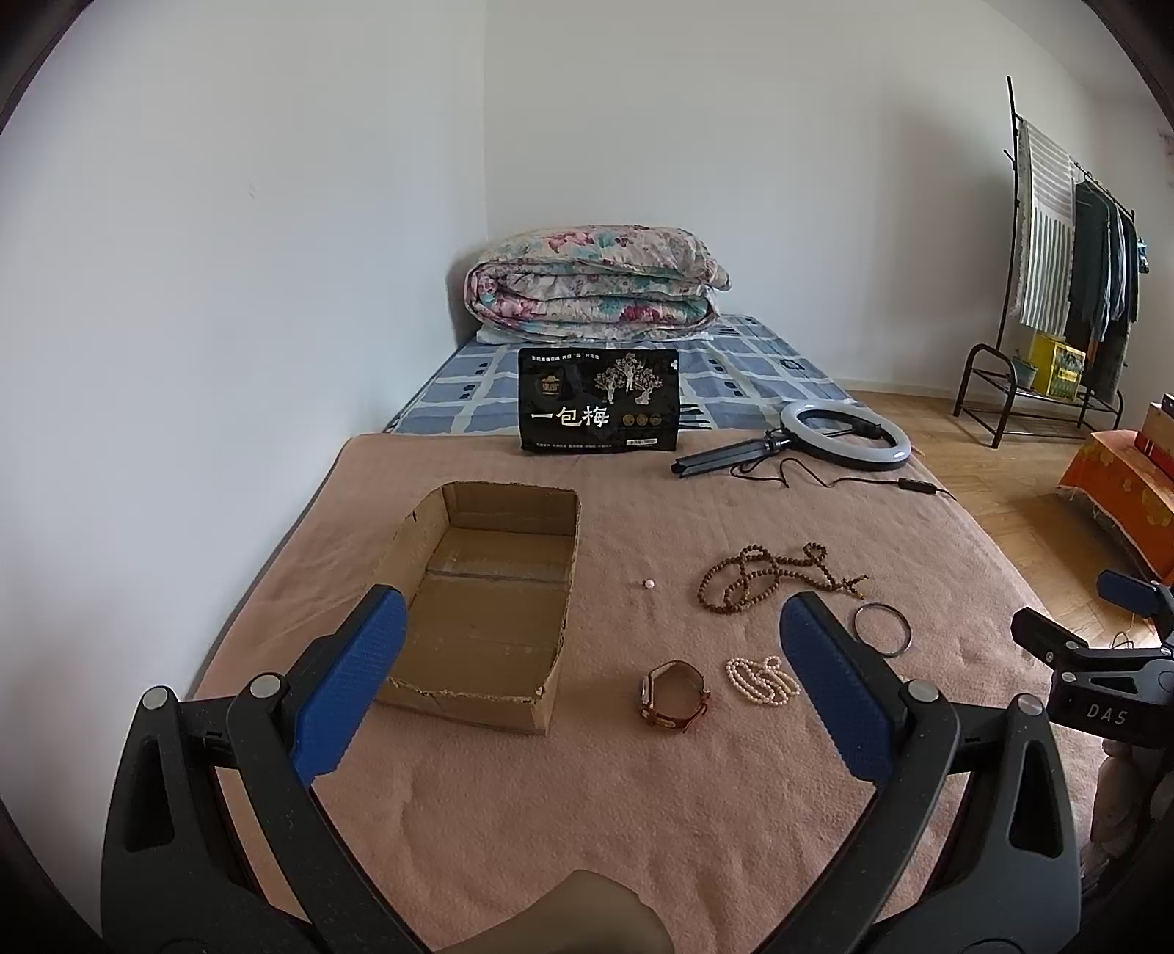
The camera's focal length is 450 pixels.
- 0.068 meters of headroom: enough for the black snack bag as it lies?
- no
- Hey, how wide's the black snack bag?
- around 0.149 meters
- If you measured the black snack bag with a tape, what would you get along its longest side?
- around 0.235 meters
